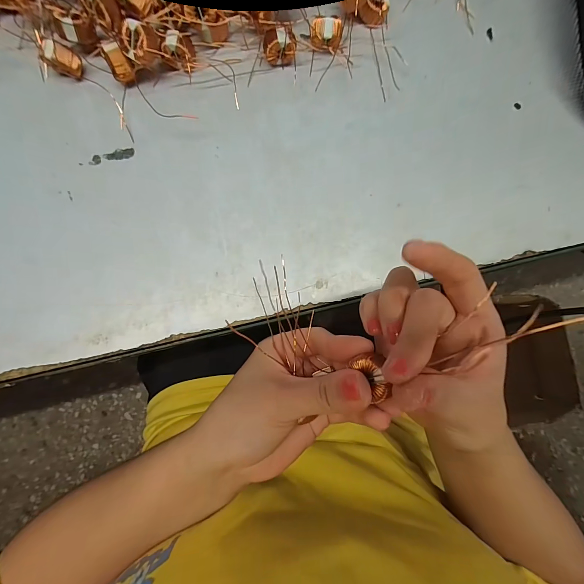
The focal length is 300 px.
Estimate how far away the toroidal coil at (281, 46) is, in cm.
23.6
